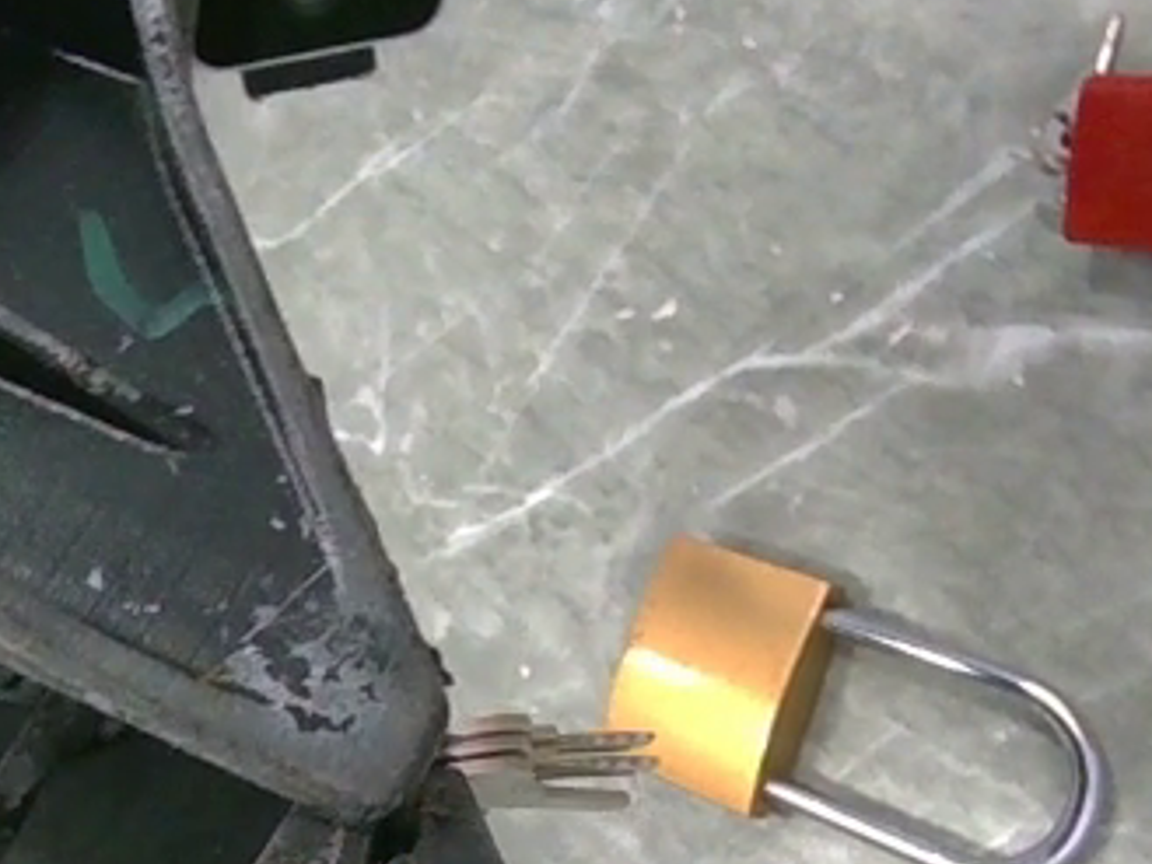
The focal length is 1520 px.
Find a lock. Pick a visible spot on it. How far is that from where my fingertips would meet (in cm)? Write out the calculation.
Where the fingertips would meet: at (402, 799), depth ≈ 14.9 cm
Lock: at (737, 631), depth ≈ 35.1 cm
Forward = object depth − fingertip depth = 35.1 − 14.9 = 20.2 cm
Right of the fingertips ≈ 6.9 cm
Down from the fingertips ≈ -1.3 cm
Straight-line distance = √(forward² + right² + down²) = √(20.2² + 6.9² + (-1.3)²) = 21.4 cm
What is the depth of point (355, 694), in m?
0.121
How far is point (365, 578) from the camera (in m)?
0.125
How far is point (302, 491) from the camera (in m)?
0.129
